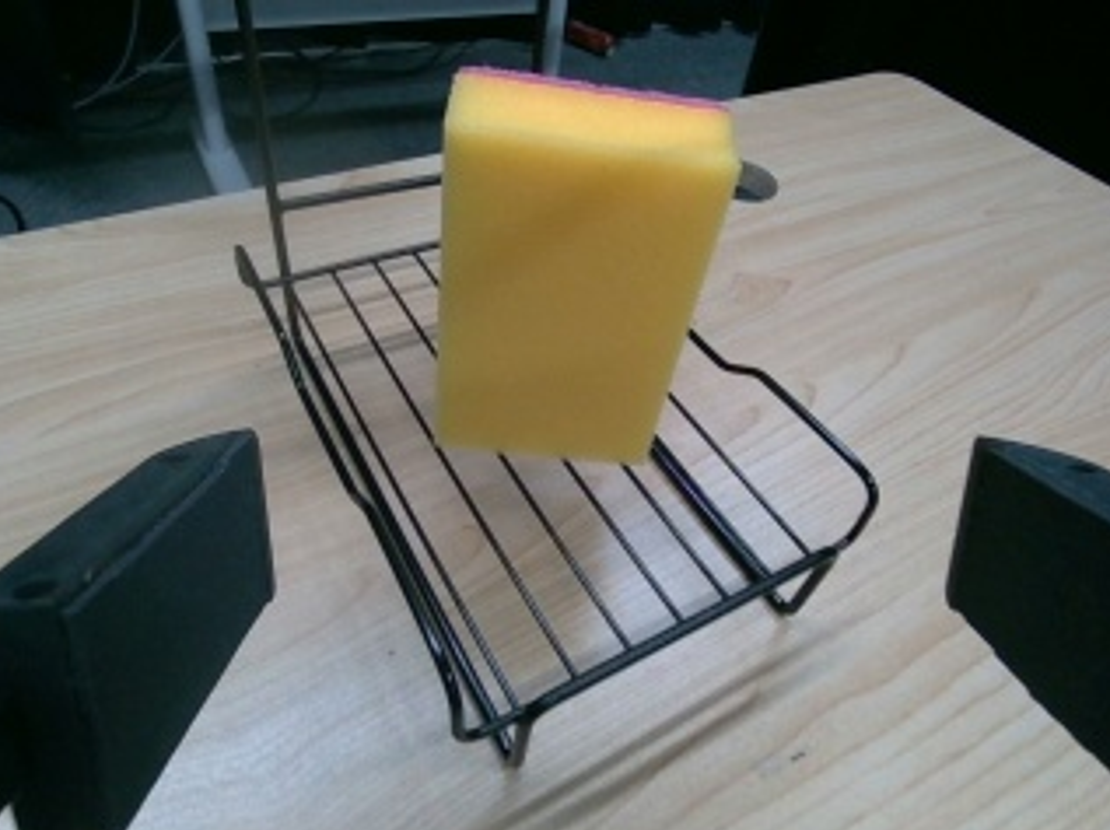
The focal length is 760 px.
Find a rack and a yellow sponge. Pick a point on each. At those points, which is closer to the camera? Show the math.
Rack: pixel (565, 562), depth ≈ 26.5 cm
Yellow sponge: pixel (590, 169), depth ≈ 17.6 cm
Comparison: 17.6 < 26.5
Closer: yellow sponge
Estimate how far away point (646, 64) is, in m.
2.122
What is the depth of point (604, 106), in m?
0.181
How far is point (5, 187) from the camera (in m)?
1.417
